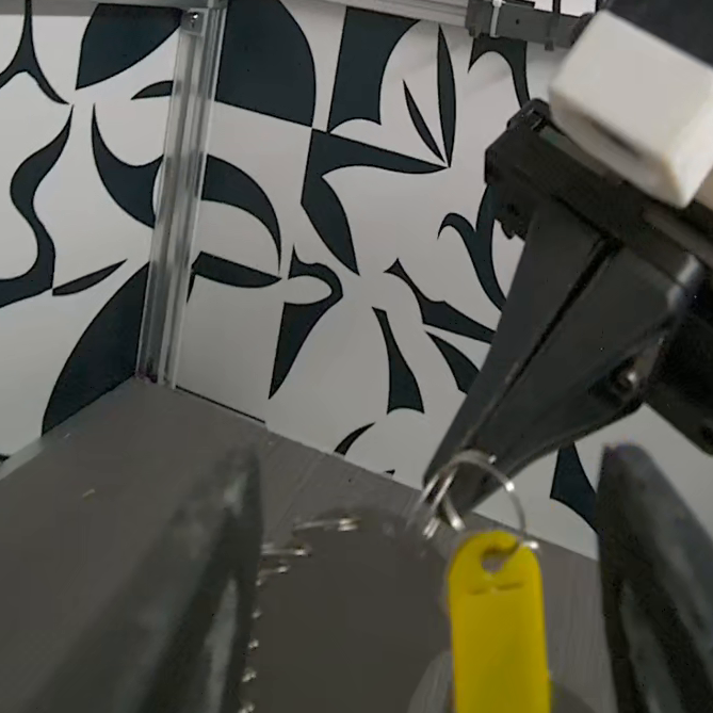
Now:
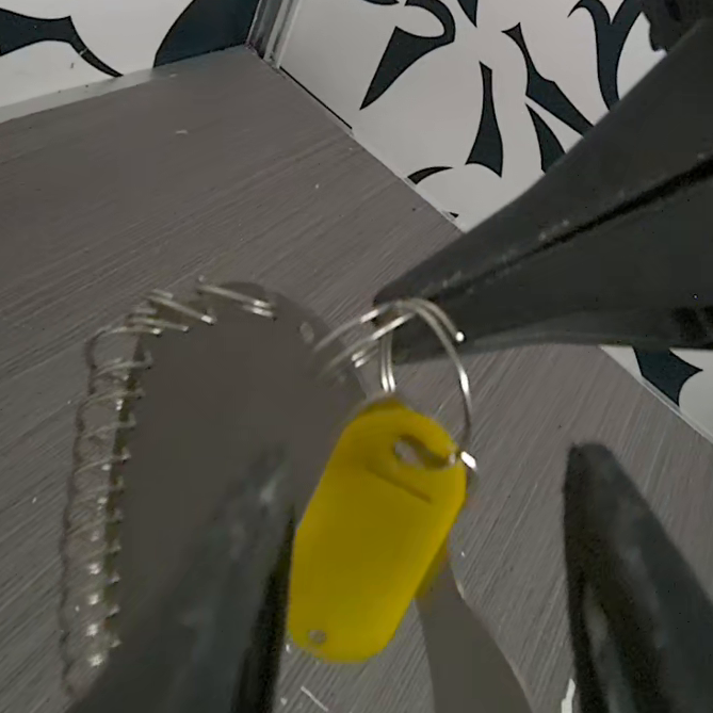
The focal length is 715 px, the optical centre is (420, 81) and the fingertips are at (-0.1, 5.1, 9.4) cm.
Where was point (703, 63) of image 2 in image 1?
[547, 235]
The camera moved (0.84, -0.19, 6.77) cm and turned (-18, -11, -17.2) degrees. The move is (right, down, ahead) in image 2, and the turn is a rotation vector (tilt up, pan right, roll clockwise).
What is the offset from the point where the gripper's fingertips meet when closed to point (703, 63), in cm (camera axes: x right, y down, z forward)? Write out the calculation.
In image 1: (547, 235)
Lens distortion: small, but non-square pixels can throw off triangulation
Depth ≈ 12.0 cm
Right of the camera = (x - centre x) × depth / focal length = (703 - 420) × 12.0 / 715 = 4.7 cm
Down from the camera = (y - centre y) × depth / focal length = (63 - 81) × 12.0 / 715 = -0.3 cm
From the fingertips = (right, down, depth) - fingertips = (4.7, -0.3, 12.0) - (-0.1, 5.1, 9.4) = (4.8, -5.4, 2.6) cm
Between the fingers? no
